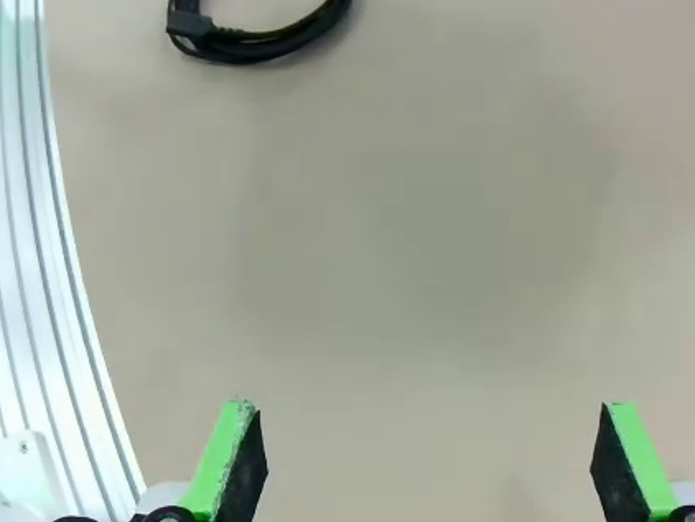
How far off is the point at column 397, row 336 from whoever took this picture? Measure in centimetres.
=> Around 33.6 cm
Check whether the distance from the camera to the point at column 560, row 359 is below 19 cm. True or false?
=> False
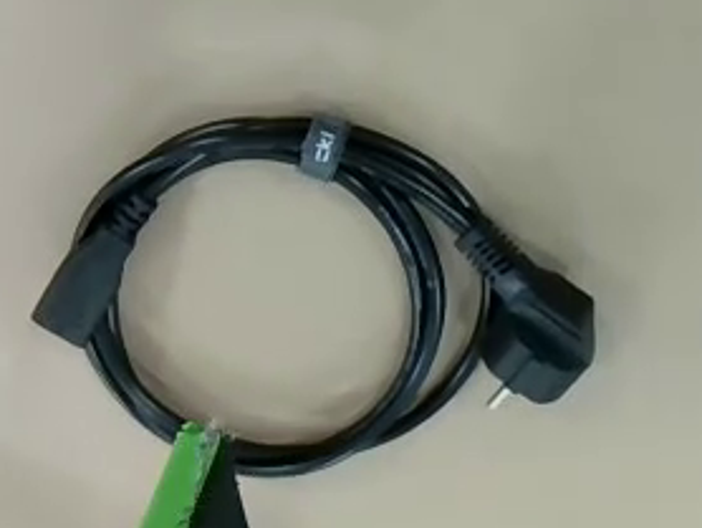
How far off is the point at column 566, row 418 from whoever took this picture? Measure in centimetres.
=> Around 35.2 cm
Check whether the distance from the camera to the point at column 536, row 274 is below 50 cm. True or false?
=> True
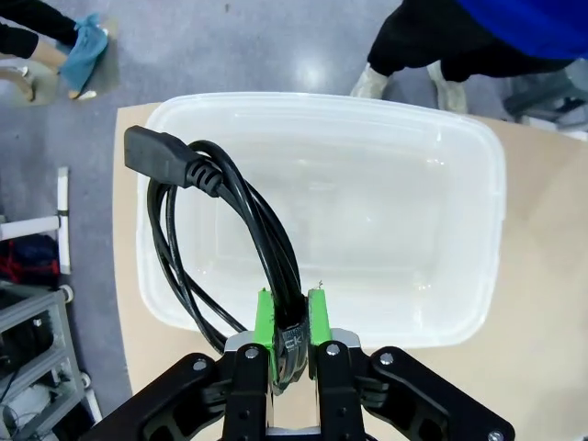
How far off is the point at column 142, row 249 from whoever took this picture? Measure in centimetres.
=> Around 28.1 cm
Check whether the distance from the camera to the point at column 410, row 277 is below 50 cm. True or false?
=> True
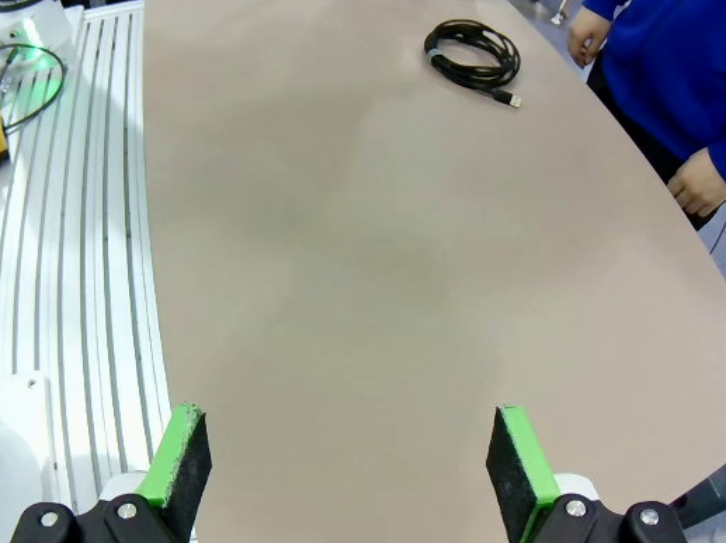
How far off is the point at column 211, row 11 from whoever took this picture? Measure in centimetres.
=> Around 62.8 cm
Check whether the distance from the camera to the point at column 569, row 298 is below 90 cm. True or false?
=> True
